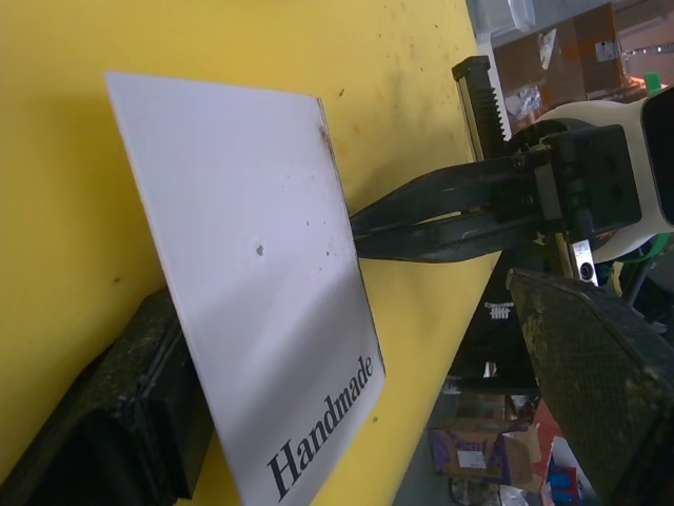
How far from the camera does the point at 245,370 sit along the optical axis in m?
0.07

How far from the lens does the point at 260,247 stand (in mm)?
79

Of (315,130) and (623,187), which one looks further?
(623,187)

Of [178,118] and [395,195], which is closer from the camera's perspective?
[178,118]

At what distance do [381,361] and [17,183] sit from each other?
0.311 feet

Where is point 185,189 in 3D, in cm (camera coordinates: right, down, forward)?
(-2.4, -1.0, 6.5)

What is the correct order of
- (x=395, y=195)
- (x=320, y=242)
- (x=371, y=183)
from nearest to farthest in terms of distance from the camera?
(x=320, y=242)
(x=395, y=195)
(x=371, y=183)

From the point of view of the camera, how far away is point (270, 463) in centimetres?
7.2

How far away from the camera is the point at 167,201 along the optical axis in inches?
2.42

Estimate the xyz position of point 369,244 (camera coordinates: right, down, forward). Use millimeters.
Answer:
(9, -4, 127)

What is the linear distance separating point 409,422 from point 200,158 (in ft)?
0.43

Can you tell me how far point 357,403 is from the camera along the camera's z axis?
0.343 ft

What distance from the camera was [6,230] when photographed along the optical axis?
0.06m

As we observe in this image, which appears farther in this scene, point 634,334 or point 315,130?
point 315,130

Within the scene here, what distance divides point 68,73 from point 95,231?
28 millimetres

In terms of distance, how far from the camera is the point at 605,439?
6.7cm

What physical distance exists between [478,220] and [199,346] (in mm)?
105

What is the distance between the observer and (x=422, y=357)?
17.9 cm

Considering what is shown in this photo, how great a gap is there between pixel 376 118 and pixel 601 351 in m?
0.13

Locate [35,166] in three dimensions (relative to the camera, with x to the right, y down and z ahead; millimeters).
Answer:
(-48, -14, 65)

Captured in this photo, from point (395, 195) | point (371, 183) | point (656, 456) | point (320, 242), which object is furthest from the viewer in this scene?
point (371, 183)

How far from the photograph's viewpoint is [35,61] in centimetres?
6.7

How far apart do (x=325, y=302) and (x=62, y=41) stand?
7.0 centimetres
